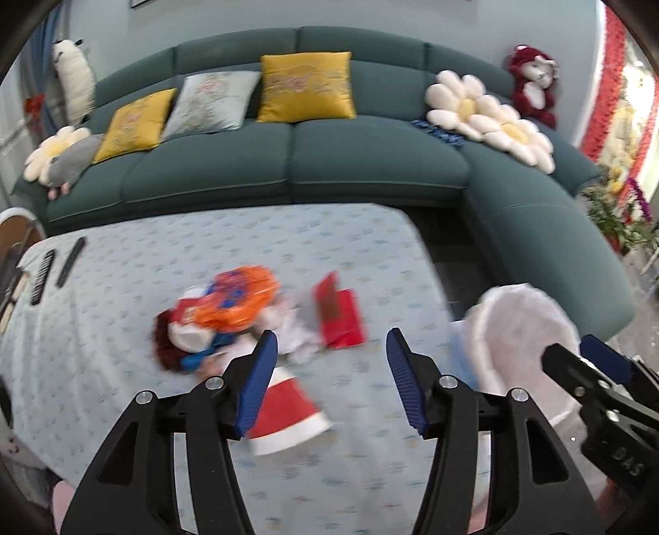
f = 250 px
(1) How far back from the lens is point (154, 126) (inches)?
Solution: 34.1 inches.
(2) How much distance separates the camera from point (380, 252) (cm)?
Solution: 42.7 centimeters.
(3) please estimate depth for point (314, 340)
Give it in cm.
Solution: 30.8 centimeters.
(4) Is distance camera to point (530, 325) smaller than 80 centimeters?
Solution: Yep.
